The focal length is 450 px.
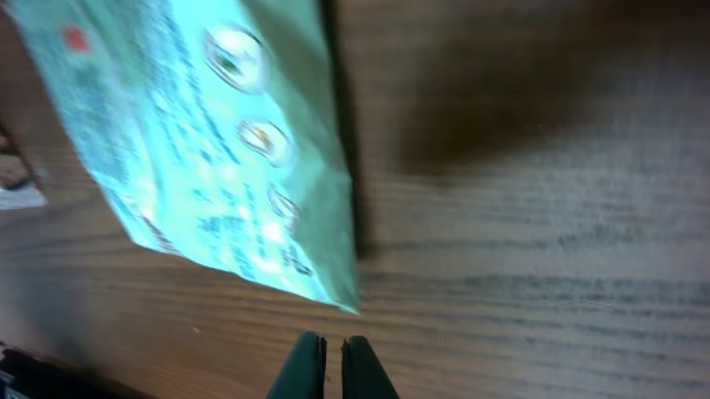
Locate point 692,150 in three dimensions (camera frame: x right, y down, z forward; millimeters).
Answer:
(60, -9, 80)

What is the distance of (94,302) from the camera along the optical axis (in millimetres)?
252

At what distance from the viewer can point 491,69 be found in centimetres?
8.6

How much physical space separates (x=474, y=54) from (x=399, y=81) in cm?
1.7

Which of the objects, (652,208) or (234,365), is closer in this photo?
(652,208)

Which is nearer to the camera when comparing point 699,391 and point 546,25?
point 546,25

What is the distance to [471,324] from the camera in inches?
5.13

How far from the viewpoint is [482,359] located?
0.451 ft

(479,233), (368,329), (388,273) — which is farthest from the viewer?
(368,329)

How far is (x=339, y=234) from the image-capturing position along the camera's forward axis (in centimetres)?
10.6

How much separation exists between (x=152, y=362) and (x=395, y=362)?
0.602ft

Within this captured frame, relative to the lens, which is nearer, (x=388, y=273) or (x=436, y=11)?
(x=436, y=11)

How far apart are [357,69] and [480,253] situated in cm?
5.5

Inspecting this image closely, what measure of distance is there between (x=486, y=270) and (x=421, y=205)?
0.079 ft

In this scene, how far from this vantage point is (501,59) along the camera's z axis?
84 mm

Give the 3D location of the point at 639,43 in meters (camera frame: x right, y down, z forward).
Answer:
(0.047, -0.026, 0.073)

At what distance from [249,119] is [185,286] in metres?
0.127

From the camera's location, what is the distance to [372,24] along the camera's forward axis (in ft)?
0.294

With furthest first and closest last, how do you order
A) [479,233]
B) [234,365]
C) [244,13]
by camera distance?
[234,365], [479,233], [244,13]

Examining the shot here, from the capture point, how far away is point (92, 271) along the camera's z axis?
0.227 meters

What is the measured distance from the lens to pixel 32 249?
0.246 meters

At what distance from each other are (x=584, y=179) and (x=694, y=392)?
67mm

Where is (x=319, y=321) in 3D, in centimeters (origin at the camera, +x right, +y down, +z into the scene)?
(-1.3, 4.5, 16.4)
